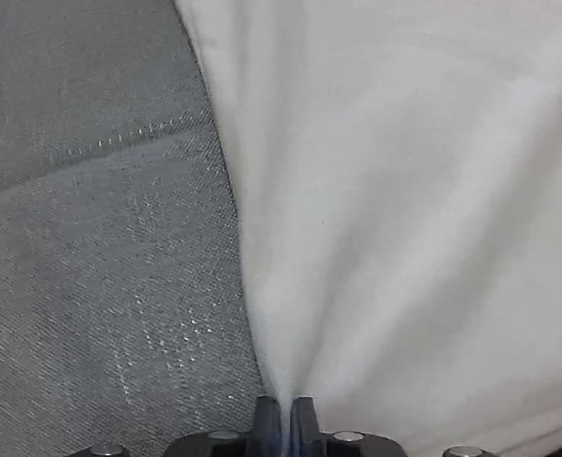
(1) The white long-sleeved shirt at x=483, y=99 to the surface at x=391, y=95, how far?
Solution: 4 cm
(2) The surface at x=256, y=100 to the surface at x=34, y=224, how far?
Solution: 9 cm
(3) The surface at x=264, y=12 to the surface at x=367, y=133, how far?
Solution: 7 cm
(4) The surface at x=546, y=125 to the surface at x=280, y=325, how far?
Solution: 14 cm
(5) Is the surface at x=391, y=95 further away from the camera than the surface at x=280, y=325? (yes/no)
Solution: yes
